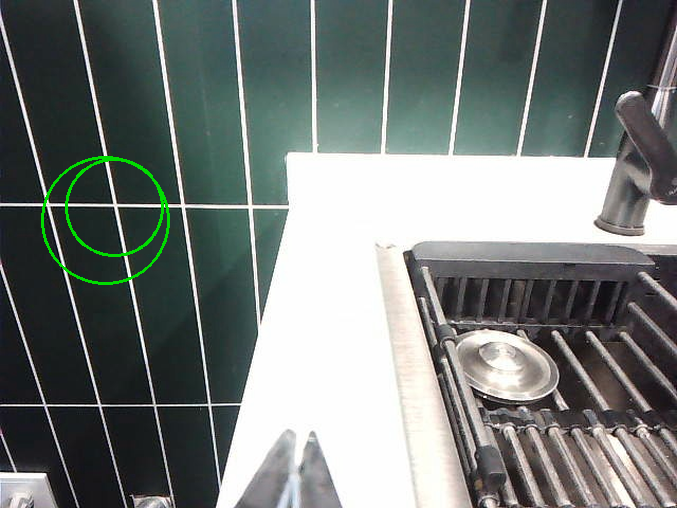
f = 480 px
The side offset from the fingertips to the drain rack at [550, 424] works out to 15.2 cm right.
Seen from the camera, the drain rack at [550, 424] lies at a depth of 34.4 cm.
